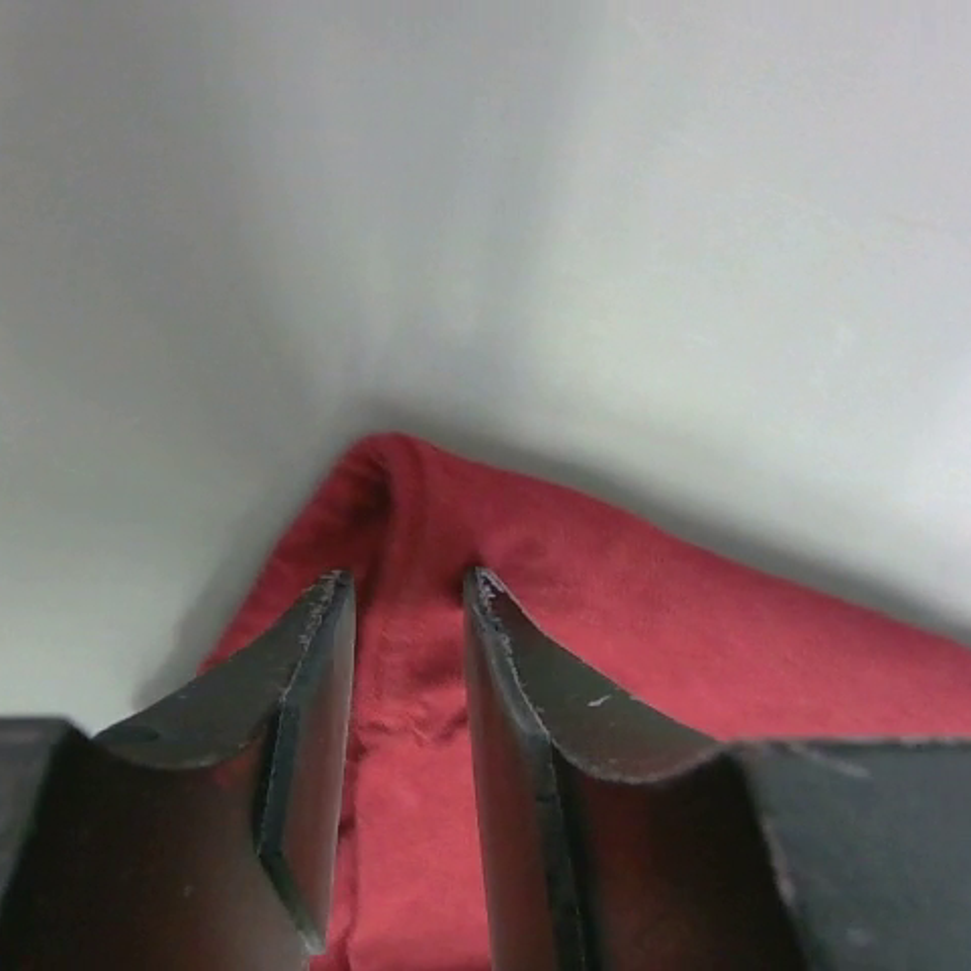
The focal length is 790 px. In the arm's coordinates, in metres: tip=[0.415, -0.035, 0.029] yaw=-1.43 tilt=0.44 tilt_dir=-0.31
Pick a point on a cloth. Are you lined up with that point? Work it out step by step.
Cloth: at (715, 648)
Where the gripper would land: (405, 588)
Error right in the image ≈ 0.066 m
Error up in the image ≈ -0.022 m
Image right, in the arm's axes = (cos(yaw), sin(yaw)) = (cos(-1.43), sin(-1.43)) = (0.140, -0.990)
Image up, in the arm's axes = (-sin(yaw), cos(yaw)) = (0.990, 0.140)
Move = error right × image right + error up × image up = 0.066 × (0.140, -0.990) + (-0.022) × (0.990, 0.140) = (-0.013, -0.068) m
Goal = tip + move = (0.415, -0.035) + (-0.013, -0.068) = (0.402, -0.103) m
Distance to move = √((-0.013)² + (-0.068)²) = 0.069 m
Lined up (within 0.02 m)? 0.069 ≥ 0.02, so no
